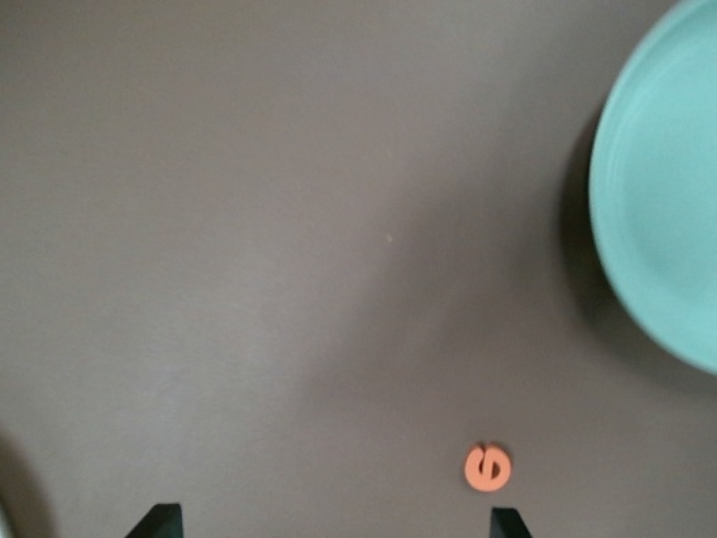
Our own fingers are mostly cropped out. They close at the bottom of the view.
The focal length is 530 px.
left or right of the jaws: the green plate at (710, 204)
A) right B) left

A

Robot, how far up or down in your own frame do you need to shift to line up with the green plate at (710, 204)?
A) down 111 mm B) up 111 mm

B

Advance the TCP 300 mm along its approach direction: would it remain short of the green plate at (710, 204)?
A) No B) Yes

A

